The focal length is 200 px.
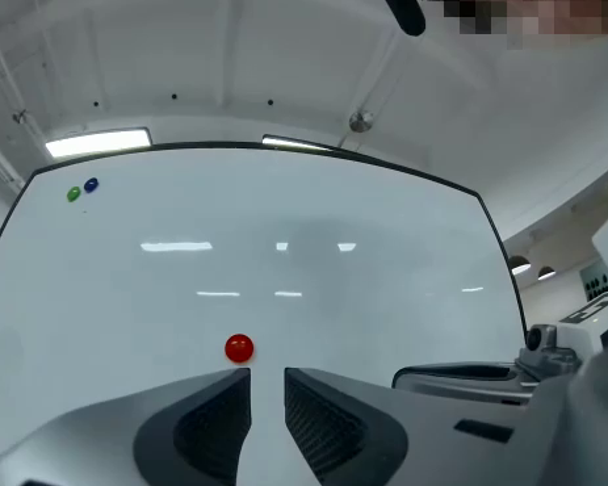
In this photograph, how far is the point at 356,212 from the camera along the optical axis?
1.049ft

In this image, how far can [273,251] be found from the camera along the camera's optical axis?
9.89 inches

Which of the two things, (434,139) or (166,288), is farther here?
(434,139)

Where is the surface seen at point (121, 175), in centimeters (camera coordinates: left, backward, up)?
(31.4, -26.2, 13.2)

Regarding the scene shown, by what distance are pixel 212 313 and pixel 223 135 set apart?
89.53 inches

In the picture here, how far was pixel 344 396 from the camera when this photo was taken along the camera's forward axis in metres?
0.061

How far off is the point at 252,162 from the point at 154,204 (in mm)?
174

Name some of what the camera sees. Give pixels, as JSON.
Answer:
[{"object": "green magnet", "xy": [75, 196]}]

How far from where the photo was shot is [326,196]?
0.322 m

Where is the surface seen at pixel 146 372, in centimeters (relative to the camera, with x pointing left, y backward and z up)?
(16.6, -14.4, -13.5)

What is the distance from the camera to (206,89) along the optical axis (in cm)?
174.0

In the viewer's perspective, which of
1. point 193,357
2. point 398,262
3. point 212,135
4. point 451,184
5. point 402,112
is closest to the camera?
point 193,357

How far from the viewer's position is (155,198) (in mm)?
252

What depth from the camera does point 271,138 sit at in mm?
1526

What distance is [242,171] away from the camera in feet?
1.021

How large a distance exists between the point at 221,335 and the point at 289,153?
0.324m

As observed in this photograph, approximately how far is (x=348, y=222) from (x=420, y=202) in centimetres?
19.1

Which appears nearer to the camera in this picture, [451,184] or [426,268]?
[426,268]
